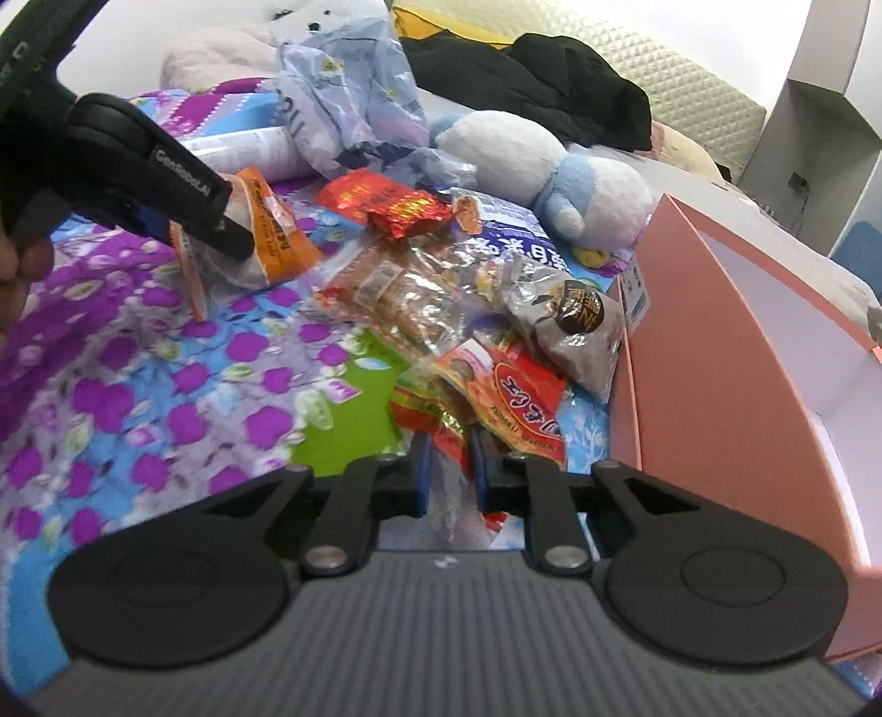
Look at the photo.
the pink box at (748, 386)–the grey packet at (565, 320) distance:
0.13 m
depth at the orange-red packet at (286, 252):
0.23 m
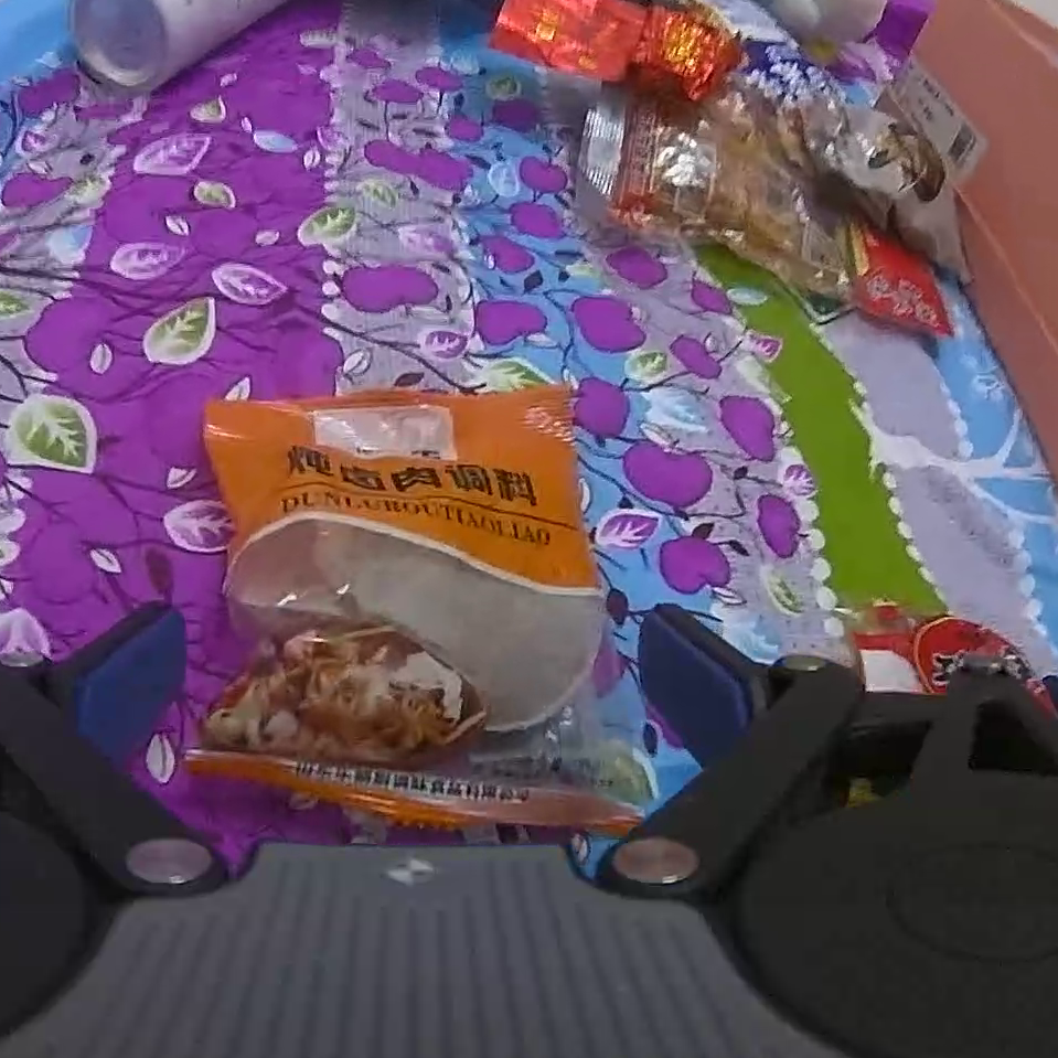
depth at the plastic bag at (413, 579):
0.15 m
